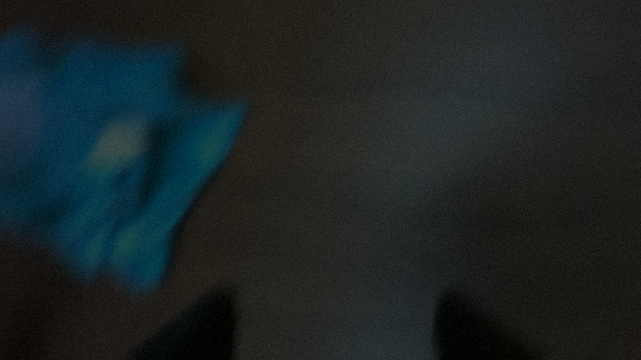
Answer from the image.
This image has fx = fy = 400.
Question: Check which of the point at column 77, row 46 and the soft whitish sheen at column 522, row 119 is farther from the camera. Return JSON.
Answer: {"value": "point at column 77, row 46"}

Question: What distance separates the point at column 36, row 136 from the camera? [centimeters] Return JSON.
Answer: {"value_cm": 34.9}

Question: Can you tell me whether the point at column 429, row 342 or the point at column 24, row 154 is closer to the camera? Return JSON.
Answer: {"value": "point at column 429, row 342"}

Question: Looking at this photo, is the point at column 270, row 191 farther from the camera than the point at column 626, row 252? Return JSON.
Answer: {"value": true}

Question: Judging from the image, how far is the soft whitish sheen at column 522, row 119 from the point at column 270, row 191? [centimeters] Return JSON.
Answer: {"value_cm": 19.9}

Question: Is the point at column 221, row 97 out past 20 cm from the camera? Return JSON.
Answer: {"value": true}

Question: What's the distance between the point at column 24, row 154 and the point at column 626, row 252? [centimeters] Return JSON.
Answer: {"value_cm": 47.6}

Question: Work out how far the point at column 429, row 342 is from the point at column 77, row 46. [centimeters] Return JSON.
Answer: {"value_cm": 38.9}

